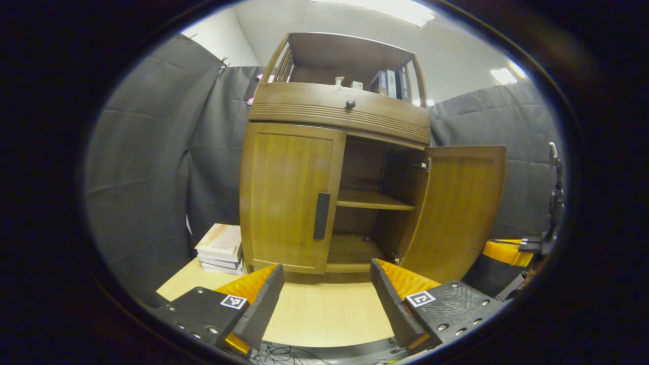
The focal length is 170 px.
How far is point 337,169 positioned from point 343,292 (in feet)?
1.771

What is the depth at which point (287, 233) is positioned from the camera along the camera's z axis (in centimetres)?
48.3

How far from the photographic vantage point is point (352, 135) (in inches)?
18.48

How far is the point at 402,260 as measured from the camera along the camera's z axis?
521mm

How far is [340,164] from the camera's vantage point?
0.464 metres

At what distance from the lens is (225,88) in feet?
2.883

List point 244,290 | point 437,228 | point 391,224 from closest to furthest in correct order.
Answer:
point 244,290 → point 437,228 → point 391,224

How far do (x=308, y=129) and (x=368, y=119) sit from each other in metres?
0.192

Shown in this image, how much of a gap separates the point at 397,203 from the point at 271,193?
441mm

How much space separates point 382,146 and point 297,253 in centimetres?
55.9

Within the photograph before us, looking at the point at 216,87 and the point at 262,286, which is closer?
the point at 262,286

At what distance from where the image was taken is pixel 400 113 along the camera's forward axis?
0.468 metres

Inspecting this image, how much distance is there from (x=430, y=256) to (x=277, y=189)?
542 mm

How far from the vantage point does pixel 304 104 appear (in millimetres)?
436

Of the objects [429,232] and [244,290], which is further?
[429,232]

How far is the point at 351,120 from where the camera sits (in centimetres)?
45.2

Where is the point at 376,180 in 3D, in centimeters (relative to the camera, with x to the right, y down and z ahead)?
(29.4, -2.3, 87.8)

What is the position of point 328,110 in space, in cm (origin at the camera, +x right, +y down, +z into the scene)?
(1.2, -25.0, 44.4)

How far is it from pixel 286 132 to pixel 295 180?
0.533 feet

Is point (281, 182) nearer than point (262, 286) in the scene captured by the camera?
No

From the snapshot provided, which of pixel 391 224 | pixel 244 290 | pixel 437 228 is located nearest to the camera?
pixel 244 290

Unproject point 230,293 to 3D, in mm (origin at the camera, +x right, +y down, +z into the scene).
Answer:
(-69, 92, 77)

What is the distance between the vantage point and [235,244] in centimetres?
56.1
